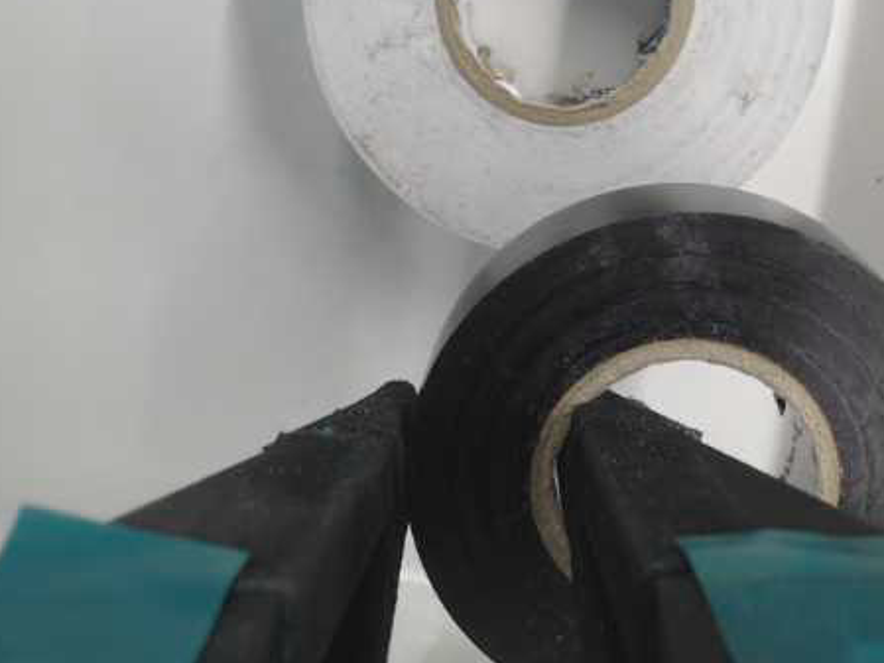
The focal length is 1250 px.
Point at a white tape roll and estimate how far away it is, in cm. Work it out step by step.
Position in the image: (461, 126)
Edges: (319, 78), (812, 78)
Size in the image = 812 - 319 = 493 px
Physical size ≈ 7.1 cm
Distance = focal length * physical size / size in the image = 1250 * 7.1 / 493 = 18.0 cm
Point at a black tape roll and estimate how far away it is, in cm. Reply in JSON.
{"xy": [636, 270], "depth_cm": 12.6}
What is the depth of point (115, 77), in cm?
20.7
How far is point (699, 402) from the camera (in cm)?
20.7
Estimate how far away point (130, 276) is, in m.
0.214
